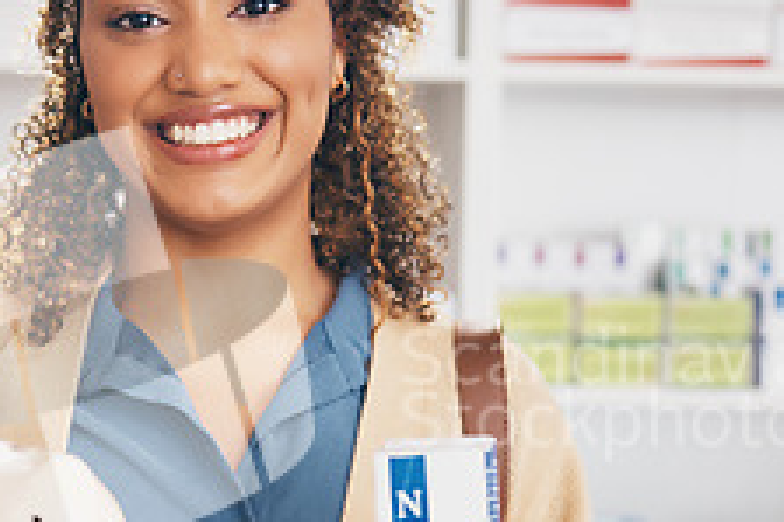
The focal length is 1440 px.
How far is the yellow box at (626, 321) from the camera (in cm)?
257.4
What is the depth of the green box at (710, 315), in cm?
256.6
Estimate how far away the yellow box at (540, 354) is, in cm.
256.4
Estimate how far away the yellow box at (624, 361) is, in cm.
258.0
